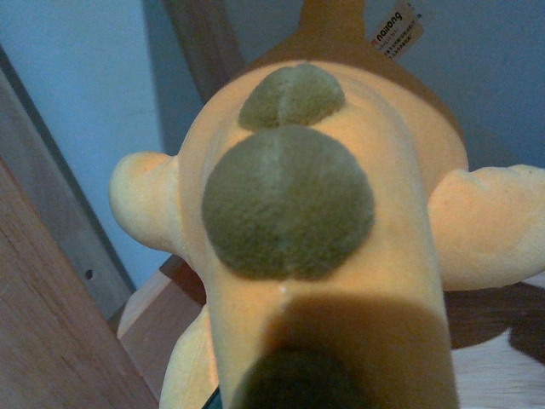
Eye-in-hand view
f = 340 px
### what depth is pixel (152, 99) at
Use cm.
about 39.5 centimetres

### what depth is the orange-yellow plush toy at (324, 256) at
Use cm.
about 5.7 centimetres

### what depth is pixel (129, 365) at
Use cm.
about 15.6 centimetres

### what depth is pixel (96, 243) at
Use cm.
about 45.2 centimetres

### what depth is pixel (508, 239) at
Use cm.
about 9.9 centimetres

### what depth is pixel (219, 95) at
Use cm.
about 11.7 centimetres

